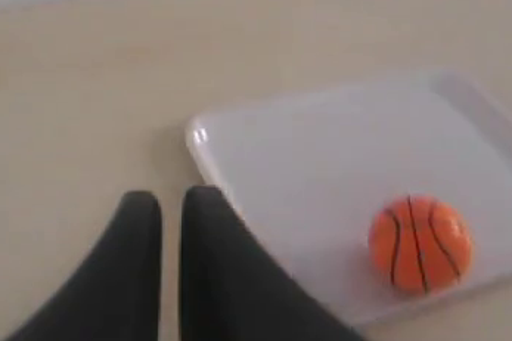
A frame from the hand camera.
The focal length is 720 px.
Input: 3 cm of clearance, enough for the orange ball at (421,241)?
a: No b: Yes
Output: a
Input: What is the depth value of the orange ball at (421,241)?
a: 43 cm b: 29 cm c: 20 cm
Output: a
